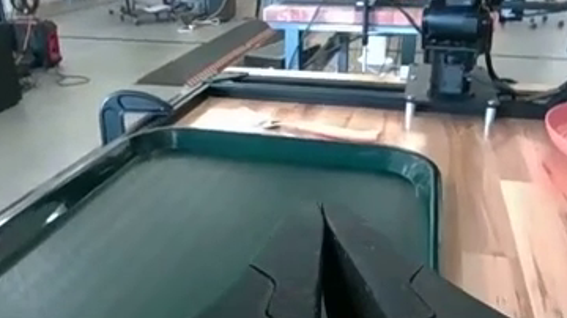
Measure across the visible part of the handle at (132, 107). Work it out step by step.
Physical span ≈ 8.6 cm
Opposite edges: (100, 123), (156, 97)
Apparent span = √((156 - 100)² + (123 - 97)²) = 62 px
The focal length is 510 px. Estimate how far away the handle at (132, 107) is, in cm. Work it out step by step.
Distance = focal length · physical span / apparent span = 510 · 8.6 / 62 = 70.7 cm
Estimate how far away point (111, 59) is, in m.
4.33
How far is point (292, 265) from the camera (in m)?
0.07
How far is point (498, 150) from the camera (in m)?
0.60
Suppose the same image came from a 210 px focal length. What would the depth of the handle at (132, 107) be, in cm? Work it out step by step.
Distance = focal length · physical span / apparent span = 210 · 8.6 / 62 = 29.1 cm
